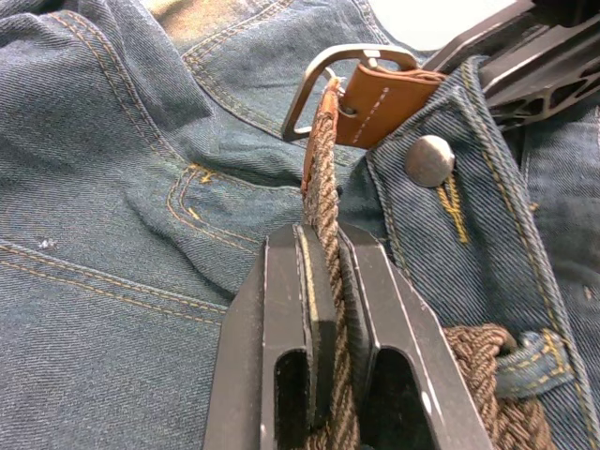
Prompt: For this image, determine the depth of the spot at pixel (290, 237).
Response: 7.7 centimeters

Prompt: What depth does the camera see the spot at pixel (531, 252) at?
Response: 8.6 centimeters

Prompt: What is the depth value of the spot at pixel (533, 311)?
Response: 8.5 centimeters

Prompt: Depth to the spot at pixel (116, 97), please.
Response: 16.8 centimeters

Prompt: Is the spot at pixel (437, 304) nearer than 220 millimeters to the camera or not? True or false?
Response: True

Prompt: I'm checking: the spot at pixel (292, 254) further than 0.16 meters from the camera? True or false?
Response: False

